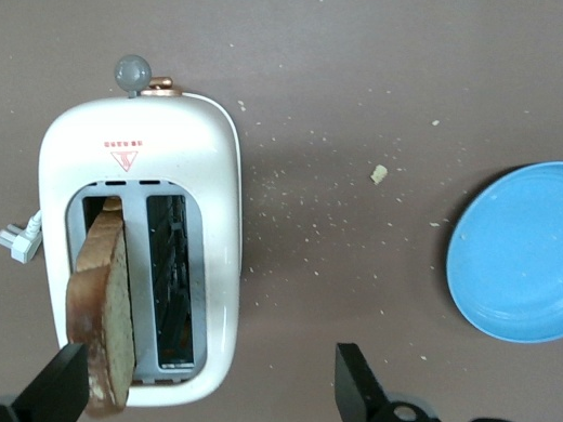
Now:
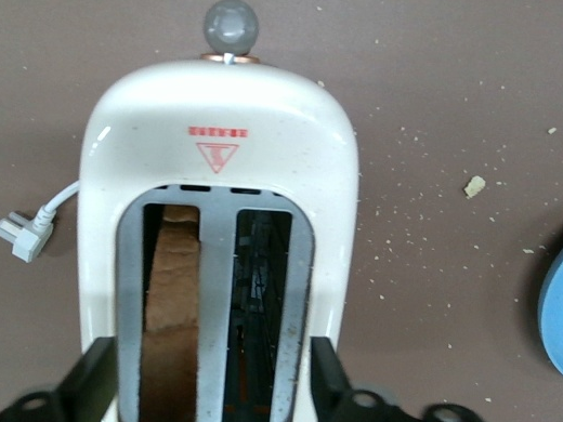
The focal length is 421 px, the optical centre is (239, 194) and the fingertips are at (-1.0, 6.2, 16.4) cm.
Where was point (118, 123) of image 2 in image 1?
[57, 144]
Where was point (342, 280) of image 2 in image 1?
[226, 241]
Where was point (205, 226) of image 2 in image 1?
[126, 209]
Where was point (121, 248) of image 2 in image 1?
[70, 229]
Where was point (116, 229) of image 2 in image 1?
[65, 216]
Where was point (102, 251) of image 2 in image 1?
[57, 233]
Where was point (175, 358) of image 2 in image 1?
[92, 283]
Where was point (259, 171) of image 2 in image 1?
[155, 167]
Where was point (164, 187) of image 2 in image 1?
[94, 184]
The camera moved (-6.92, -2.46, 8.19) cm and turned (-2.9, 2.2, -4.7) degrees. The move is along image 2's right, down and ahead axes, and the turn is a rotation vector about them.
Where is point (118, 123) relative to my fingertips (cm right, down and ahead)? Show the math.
Same point in image 1: (57, 144)
Lens distortion: small
Without the rotation = (57, 144) rotated by (2.9, -2.2, 4.7) degrees = (42, 105)
Shift in x = 42 - 118 = -76 px
Pixels from centre = 42 - 239 = -197 px
Depth = (focal length * move right - pixels from centre * move ahead) / shift = (421 * (-6.92) - (-197) * 8.19) / (-76) = (-2913.32 - (-1613.43)) / (-76) = -1299.89 / (-76) = 17.1 cm
Right of the camera = (x - centre x) * depth / focal length = (118 - 239) * 17.1 / 421 = -4.9 cm
Down from the camera = (y - centre y) * depth / focal length = (123 - 194) * 17.1 / 421 = -2.9 cm
From the fingertips = (right, down, depth) - fingertips = (-4.9, -2.9, 17.1) - (-1.0, 6.2, 16.4) = (-3.9, -9.1, 0.7) cm
Between the fingers? no
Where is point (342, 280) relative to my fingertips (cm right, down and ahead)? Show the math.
Same point in image 1: (226, 241)
Lens distortion: small
Without the rotation = (226, 241) rotated by (2.9, -2.2, 4.7) degrees = (207, 218)
Shift in x = 207 - 342 = -135 px
Pixels from centre = 207 - 239 = -32 px
Depth = (focal length * move right - pixels from centre * move ahead) / shift = (421 * (-6.92) - (-32) * 8.19) / (-135) = (-2913.32 - (-262.08)) / (-135) = -2651.24 / (-135) = 19.6 cm
Right of the camera = (x - centre x) * depth / focal length = (342 - 239) * 19.6 / 421 = 4.8 cm
Down from the camera = (y - centre y) * depth / focal length = (280 - 194) * 19.6 / 421 = 4.0 cm
From the fingertips = (right, down, depth) - fingertips = (4.8, 4.0, 19.6) - (-1.0, 6.2, 16.4) = (5.8, -2.2, 3.2) cm
Between the fingers? no
